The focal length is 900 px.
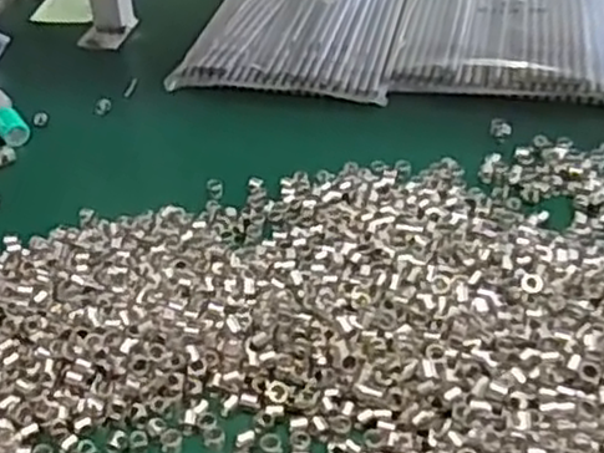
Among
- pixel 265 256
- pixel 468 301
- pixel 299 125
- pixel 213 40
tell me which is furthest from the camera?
pixel 213 40

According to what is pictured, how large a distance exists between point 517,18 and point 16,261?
0.493 meters

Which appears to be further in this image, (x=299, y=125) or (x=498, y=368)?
(x=299, y=125)

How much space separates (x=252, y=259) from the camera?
556 mm

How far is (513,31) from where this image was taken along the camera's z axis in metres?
0.785

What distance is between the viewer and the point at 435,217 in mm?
590

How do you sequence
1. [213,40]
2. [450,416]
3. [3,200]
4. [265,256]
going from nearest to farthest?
[450,416] → [265,256] → [3,200] → [213,40]

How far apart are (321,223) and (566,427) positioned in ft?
0.693

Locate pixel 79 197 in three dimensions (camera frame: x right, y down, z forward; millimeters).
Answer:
(-166, -22, 662)

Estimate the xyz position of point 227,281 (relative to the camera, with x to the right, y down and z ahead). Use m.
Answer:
(-0.044, 0.032, 0.530)

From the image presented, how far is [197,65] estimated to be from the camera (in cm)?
76.5

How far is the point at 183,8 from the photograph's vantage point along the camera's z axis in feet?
2.979

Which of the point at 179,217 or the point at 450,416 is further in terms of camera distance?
the point at 179,217

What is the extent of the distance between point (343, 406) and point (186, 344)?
0.090m

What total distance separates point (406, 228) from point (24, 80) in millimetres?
407

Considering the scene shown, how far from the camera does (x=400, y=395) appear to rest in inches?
18.10

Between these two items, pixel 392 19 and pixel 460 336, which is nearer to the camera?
pixel 460 336

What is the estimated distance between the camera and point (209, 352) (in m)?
0.483

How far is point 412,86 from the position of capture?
730 mm

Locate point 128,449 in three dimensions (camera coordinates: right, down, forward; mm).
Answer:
(-87, 111, 453)

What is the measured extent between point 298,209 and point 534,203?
0.157 m

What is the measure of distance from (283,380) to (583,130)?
334mm

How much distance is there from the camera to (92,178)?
681mm
